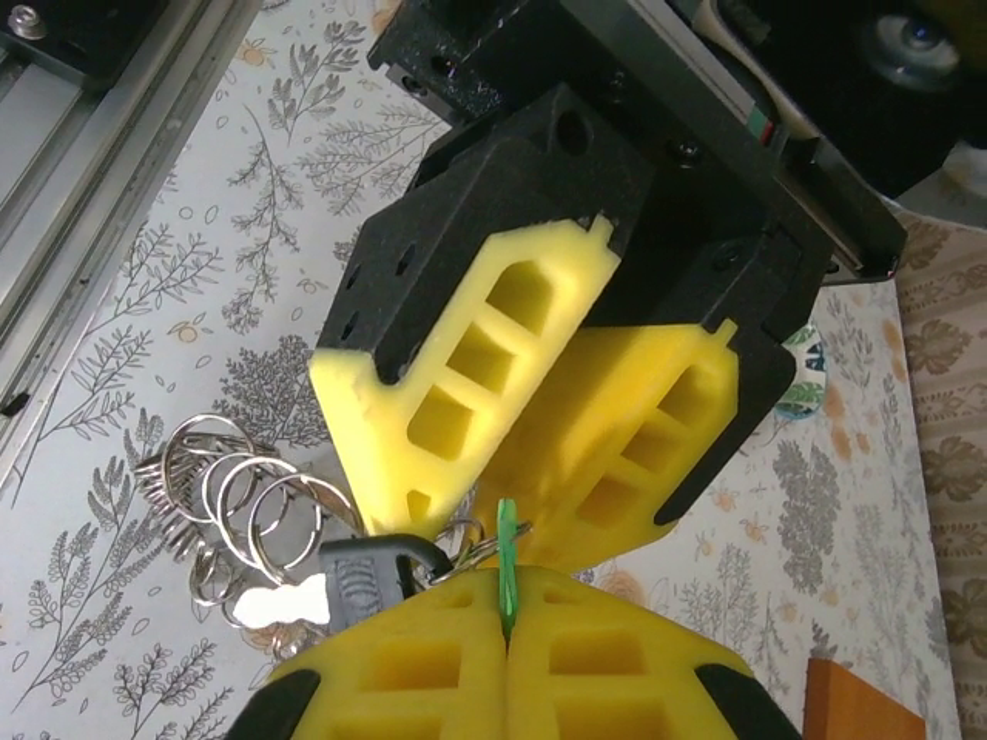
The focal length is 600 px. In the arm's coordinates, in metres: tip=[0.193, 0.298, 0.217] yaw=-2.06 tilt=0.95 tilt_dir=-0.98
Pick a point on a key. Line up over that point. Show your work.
Key: pixel (364, 578)
Where the gripper would land: (238, 599)
Offset right in the picture ≈ -0.017 m (measured parallel to the ground, though from here the point appears right of the landing spot)
Offset up in the picture ≈ 0.004 m
Picture right, in the arm's axes = (cos(yaw), sin(yaw)) = (cos(-2.06), sin(-2.06)) = (-0.470, -0.883)
Picture up, in the arm's axes = (-sin(yaw), cos(yaw)) = (0.883, -0.470)
Move = offset right × picture right + offset up × picture up = -0.017 × (-0.470, -0.883) + 0.004 × (0.883, -0.470) = (0.012, 0.013) m
Target = tip + move = (0.193, 0.298) + (0.012, 0.013) = (0.205, 0.311) m
Length of the move = √(0.012² + 0.013²) = 0.018 m
Lined up already (within 0.02 m)? 0.018 < 0.02, so yes
